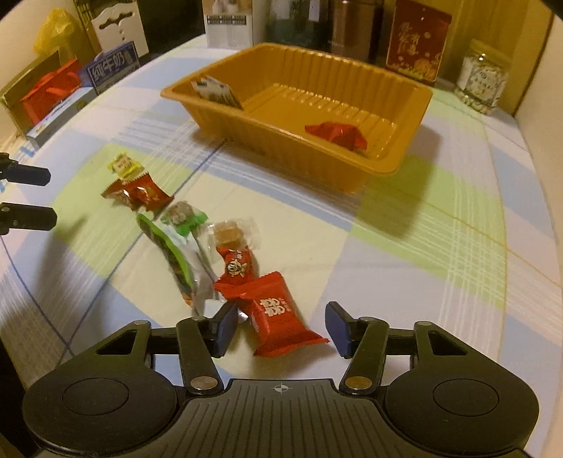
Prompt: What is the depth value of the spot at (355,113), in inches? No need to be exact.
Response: 13 inches

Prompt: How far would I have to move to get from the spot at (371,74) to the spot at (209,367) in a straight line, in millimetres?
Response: 366 millimetres

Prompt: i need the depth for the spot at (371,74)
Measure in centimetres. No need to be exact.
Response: 28 centimetres

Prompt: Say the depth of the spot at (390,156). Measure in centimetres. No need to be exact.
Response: 18 centimetres

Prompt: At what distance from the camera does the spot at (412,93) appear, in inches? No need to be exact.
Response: 11 inches

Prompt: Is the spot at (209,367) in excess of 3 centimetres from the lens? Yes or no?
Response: yes

